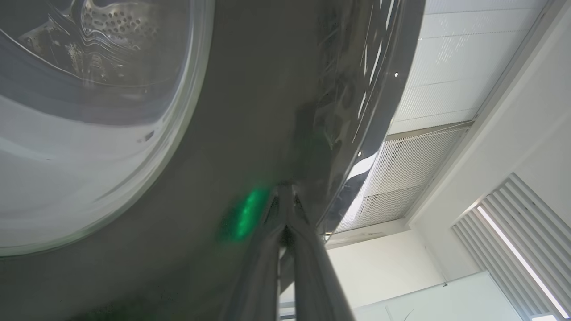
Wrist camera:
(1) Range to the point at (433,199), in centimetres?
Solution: 235.3 centimetres
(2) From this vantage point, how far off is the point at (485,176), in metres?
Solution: 1.760 metres
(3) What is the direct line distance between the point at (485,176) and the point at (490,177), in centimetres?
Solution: 4.7 centimetres
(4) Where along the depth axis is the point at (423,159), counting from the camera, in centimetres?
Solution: 202.1 centimetres
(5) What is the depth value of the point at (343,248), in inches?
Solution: 103.4 inches
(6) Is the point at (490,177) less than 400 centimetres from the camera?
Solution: Yes
